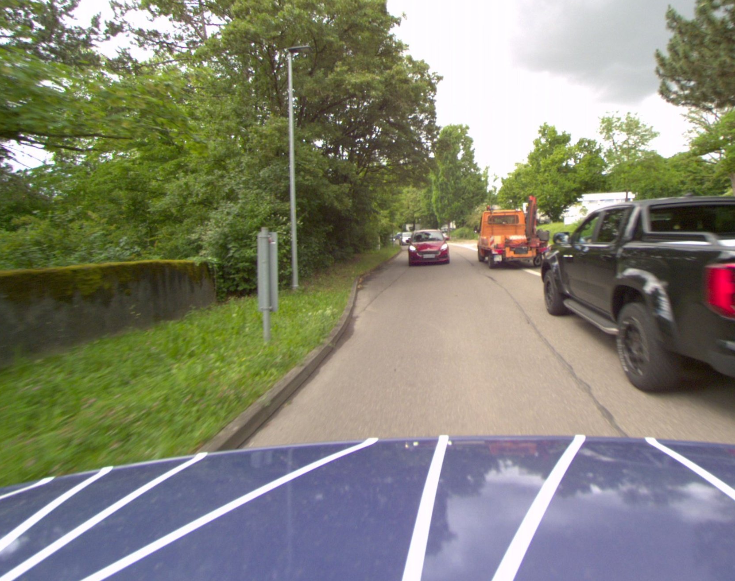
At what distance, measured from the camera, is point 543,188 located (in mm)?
34871

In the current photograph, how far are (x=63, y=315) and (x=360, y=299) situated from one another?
19.4 feet

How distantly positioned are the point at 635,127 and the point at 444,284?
34.3 metres

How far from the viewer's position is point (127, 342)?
6.58 meters

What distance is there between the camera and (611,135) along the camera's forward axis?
33.8m

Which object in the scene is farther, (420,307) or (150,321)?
(420,307)

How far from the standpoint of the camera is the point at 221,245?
1019 centimetres

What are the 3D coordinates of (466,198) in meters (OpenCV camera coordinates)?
(15.43, -14.02, 59.35)

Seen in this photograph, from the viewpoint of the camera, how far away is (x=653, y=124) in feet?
106

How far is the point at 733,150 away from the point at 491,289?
77.2 feet

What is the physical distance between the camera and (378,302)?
32.5 ft

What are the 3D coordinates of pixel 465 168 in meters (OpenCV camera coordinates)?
(16.45, -20.17, 63.73)

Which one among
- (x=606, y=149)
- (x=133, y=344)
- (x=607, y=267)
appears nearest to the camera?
(x=607, y=267)

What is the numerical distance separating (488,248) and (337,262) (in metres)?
6.65

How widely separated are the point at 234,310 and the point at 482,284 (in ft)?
19.9

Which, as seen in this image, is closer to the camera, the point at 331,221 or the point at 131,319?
the point at 131,319

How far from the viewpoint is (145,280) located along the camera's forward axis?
6.84 m

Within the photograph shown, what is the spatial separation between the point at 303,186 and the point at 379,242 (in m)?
18.1

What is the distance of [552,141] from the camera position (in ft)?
125

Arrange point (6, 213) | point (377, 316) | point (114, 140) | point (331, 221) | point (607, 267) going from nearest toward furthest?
point (607, 267)
point (114, 140)
point (377, 316)
point (331, 221)
point (6, 213)

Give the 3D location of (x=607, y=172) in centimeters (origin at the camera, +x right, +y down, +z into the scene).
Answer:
(2256, -1084, 3351)

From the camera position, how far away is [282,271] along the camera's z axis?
35.1 ft

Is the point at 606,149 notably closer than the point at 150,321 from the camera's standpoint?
No
